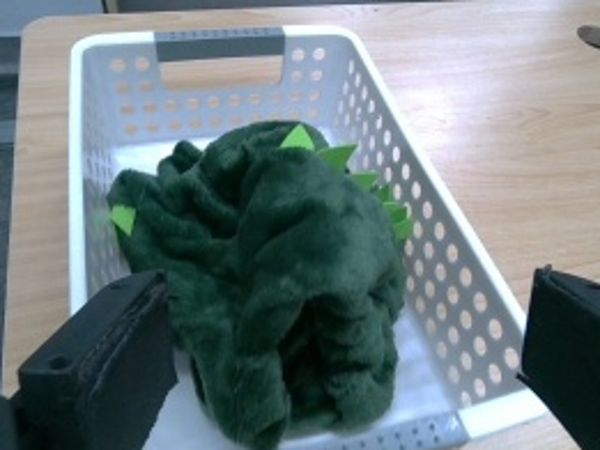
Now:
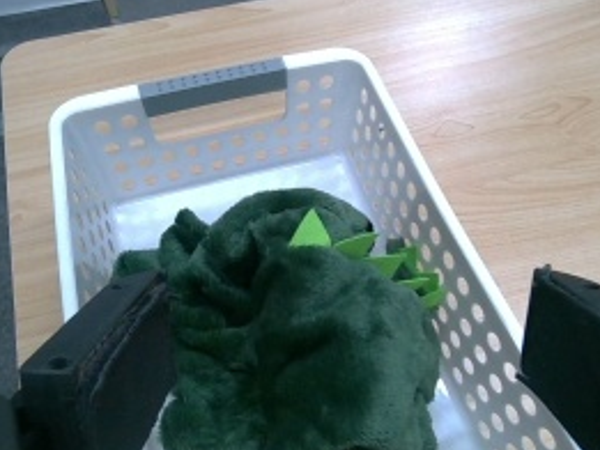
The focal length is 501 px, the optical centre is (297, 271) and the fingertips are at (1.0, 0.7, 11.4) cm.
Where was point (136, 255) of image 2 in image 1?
[135, 173]
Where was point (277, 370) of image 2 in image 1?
[256, 248]
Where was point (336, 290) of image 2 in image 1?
[316, 185]
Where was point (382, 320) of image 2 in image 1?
[355, 205]
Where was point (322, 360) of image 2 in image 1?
[299, 230]
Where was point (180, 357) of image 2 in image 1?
[166, 262]
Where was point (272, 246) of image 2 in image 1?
[262, 151]
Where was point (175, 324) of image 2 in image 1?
[164, 237]
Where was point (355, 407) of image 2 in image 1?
[326, 262]
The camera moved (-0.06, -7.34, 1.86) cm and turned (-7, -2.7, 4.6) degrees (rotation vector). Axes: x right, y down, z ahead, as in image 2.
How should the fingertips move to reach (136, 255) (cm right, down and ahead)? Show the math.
In image 1: (135, 173)
Lens distortion: small
Without the rotation = (135, 173) rotated by (7, 2.7, -4.6) degrees = (146, 122)
Parallax in y = 122 - 255 = -133 px
Pixels from centre = 122 - 271 = -149 px
Depth = (focal length * move down - pixels from centre * move ahead) / parallax = (501 * (-7.34) - (-149) * 1.86) / (-133) = (-3677.34 - (-277.14)) / (-133) = -3400.2 / (-133) = 25.6 cm
Right of the camera = (x - centre x) * depth / focal length = (136 - 297) * 25.6 / 501 = -8.2 cm
Down from the camera = (y - centre y) * depth / focal length = (255 - 271) * 25.6 / 501 = -0.8 cm
From the fingertips = (right, down, depth) - fingertips = (-8.2, -0.8, 25.6) - (1.0, 0.7, 11.4) = (-9.2, -1.5, 14.2) cm
If I closed now, would that point be between the fingertips? no
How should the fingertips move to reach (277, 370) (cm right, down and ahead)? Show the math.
In image 1: (256, 248)
Lens distortion: small
Without the rotation = (256, 248) rotated by (7, 2.7, -4.6) degrees = (275, 189)
Parallax in y = 189 - 370 = -181 px
Pixels from centre = 189 - 271 = -82 px
Depth = (focal length * move down - pixels from centre * move ahead) / parallax = (501 * (-7.34) - (-82) * 1.86) / (-181) = (-3677.34 - (-152.52)) / (-181) = -3524.82 / (-181) = 19.5 cm
Right of the camera = (x - centre x) * depth / focal length = (277 - 297) * 19.5 / 501 = -0.8 cm
Down from the camera = (y - centre y) * depth / focal length = (370 - 271) * 19.5 / 501 = 3.9 cm
From the fingertips = (right, down, depth) - fingertips = (-0.8, 3.9, 19.5) - (1.0, 0.7, 11.4) = (-1.8, 3.2, 8.1) cm
If I closed now, would that point be between the fingertips? no
